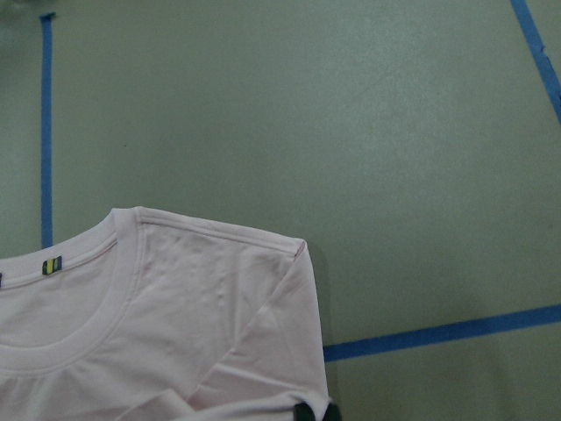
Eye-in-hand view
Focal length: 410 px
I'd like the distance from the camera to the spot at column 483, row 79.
About 295 mm.
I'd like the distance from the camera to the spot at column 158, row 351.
About 285 mm.
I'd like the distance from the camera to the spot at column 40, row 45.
About 388 mm.
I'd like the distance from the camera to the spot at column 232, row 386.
About 266 mm.
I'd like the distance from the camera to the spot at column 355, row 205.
About 288 mm.
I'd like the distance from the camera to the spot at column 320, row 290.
About 277 mm.
